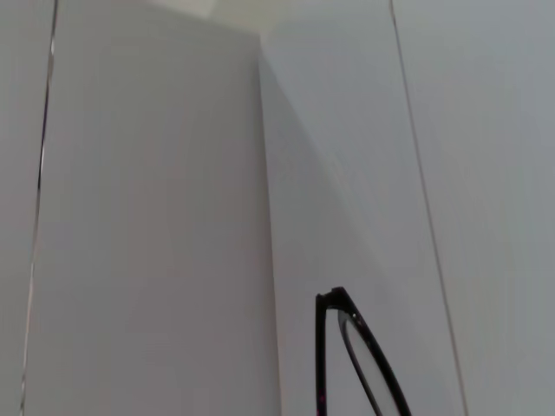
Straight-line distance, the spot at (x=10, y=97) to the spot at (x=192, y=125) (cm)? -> 27.6 cm
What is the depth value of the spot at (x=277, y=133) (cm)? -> 92.3 cm
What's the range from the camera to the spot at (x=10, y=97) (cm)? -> 74.3 cm
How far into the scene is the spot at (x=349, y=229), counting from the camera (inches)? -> 27.7 in
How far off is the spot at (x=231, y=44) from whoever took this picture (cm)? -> 98.9 cm
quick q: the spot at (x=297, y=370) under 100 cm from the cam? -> yes
